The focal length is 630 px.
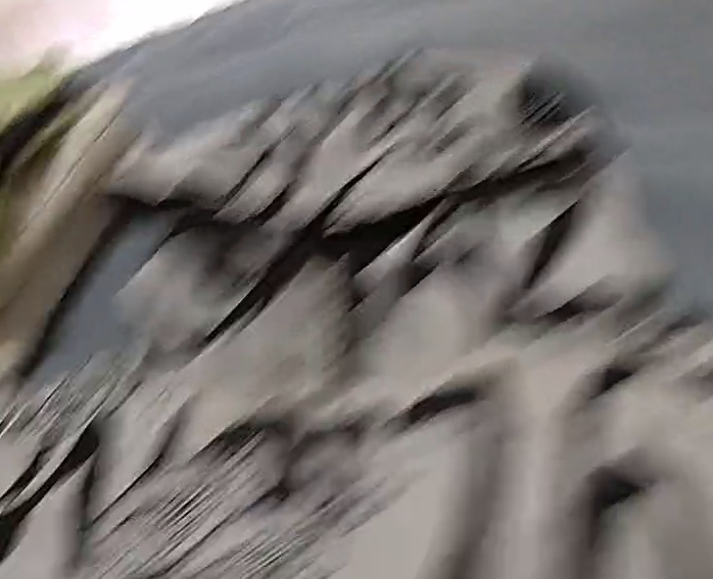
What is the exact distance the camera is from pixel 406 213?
0.34m

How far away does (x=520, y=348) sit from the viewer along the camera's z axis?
0.25 metres

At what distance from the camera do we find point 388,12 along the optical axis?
27.78 inches

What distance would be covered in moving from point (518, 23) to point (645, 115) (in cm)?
22.6

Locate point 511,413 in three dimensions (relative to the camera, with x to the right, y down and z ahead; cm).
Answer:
(5.8, 4.1, 22.2)

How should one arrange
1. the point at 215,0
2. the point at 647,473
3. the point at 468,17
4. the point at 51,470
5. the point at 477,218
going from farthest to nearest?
the point at 215,0
the point at 468,17
the point at 477,218
the point at 51,470
the point at 647,473

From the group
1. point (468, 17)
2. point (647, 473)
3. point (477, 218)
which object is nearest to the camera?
point (647, 473)

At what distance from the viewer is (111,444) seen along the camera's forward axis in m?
0.26

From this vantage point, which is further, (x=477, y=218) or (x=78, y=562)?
(x=477, y=218)

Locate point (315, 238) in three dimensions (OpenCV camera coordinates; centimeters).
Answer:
(-2.1, -2.7, 33.8)

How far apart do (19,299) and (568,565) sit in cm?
32.5

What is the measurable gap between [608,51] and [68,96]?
435 millimetres

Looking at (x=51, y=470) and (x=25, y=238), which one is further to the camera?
(x=25, y=238)

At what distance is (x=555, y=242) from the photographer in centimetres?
29.4

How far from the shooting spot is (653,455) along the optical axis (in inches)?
7.66

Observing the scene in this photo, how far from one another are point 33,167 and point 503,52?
15.35 inches

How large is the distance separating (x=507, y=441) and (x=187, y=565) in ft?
0.39

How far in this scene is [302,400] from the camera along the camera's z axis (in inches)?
10.03

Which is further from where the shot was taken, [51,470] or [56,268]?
[56,268]

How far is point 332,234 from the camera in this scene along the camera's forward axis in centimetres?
33.8

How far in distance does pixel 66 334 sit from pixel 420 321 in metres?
0.20

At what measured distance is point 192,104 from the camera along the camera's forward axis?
0.63m

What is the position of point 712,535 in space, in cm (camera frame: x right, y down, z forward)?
(12.0, 6.5, 16.8)
